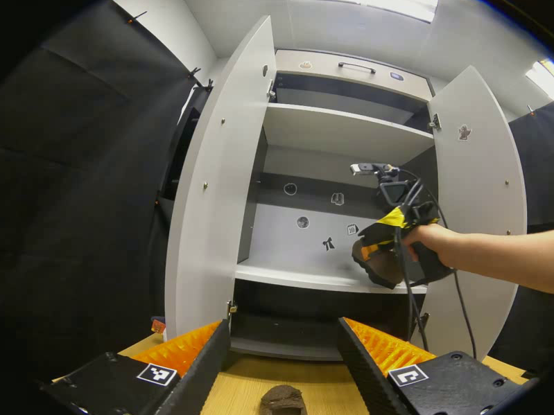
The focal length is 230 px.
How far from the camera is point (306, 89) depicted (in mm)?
651

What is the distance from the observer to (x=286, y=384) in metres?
0.369

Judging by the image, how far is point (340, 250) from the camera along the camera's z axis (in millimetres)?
741

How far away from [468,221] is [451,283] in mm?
160

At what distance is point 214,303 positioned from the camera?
0.314m

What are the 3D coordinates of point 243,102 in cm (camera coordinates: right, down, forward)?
(-6.0, -20.9, 34.5)

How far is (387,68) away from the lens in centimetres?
56.3

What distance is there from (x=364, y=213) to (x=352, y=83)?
0.516 meters

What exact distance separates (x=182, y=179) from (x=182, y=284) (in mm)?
123

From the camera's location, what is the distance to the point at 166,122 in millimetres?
1010

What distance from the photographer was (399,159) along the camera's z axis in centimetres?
70.4

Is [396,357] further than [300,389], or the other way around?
[300,389]

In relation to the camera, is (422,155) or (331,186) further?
(331,186)

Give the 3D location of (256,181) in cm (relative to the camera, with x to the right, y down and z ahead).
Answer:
(-6.3, -9.1, 68.4)

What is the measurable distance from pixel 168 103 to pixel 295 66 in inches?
30.63

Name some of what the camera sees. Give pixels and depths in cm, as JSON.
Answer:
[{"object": "wooden floor", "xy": [328, 388], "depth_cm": 35.0}, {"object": "shoe cabinet", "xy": [335, 136], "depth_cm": 65.5}]

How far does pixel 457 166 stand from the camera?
0.394 m
